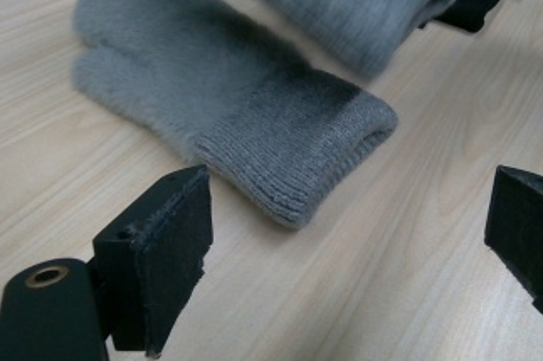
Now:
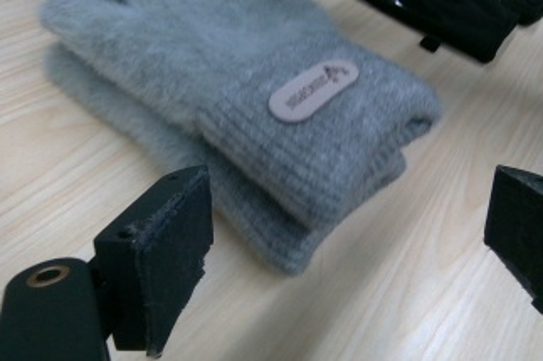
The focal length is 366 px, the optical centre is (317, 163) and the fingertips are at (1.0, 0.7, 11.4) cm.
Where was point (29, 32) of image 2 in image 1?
[55, 53]
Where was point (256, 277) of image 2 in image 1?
[269, 234]
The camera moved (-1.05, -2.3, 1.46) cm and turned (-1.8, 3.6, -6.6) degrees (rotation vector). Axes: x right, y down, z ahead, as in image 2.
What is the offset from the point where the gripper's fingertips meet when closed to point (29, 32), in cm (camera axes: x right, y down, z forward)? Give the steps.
Match in image 1: (55, 53)
Lens distortion: small
Without the rotation = (55, 53) rotated by (1.8, -3.6, 6.6) degrees = (31, 2)
Disparity in y = 2 - 32 = -30 px
Pixels from centre = 2 - 163 = -161 px
Depth = (focal length · move down - pixels from centre · move ahead) / disparity = (366 · (-2.3) - (-161) · 1.46) / (-30) = (-841.8 - (-235.06)) / (-30) = -606.74 / (-30) = 20.2 cm
Right of the camera ≈ -16.1 cm
Down from the camera ≈ -7.3 cm
From the fingertips = (right, down, depth) - fingertips = (-16.1, -7.3, 20.2) - (1.0, 0.7, 11.4) = (-17.1, -8.0, 8.8) cm
Would closing now pinch that exact spot? no
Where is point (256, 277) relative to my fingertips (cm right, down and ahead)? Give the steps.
Match in image 1: (269, 234)
Lens distortion: small
Without the rotation = (269, 234) rotated by (1.8, -3.6, 6.6) degrees = (238, 216)
Disparity in y = 216 - 277 = -61 px
Pixels from centre = 216 - 163 = 53 px
Depth = (focal length · move down - pixels from centre · move ahead) / disparity = (366 · (-2.3) - 53 · 1.46) / (-61) = (-841.8 - 77.38) / (-61) = -919.18 / (-61) = 15.1 cm
Right of the camera = (x - centre x) · depth / focal length = (256 - 317) · 15.1 / 366 = -2.5 cm
Down from the camera = (y - centre y) · depth / focal length = (277 - 163) · 15.1 / 366 = 4.7 cm
From the fingertips = (right, down, depth) - fingertips = (-2.5, 4.7, 15.1) - (1.0, 0.7, 11.4) = (-3.5, 4.0, 3.7) cm
Would closing now pinch that exact spot? no
